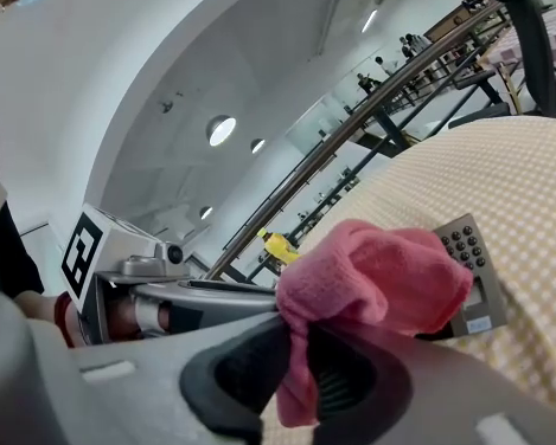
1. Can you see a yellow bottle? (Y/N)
Y
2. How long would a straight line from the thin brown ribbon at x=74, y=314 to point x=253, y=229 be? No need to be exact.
I can't see the thin brown ribbon here.
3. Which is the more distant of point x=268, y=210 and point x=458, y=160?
point x=268, y=210
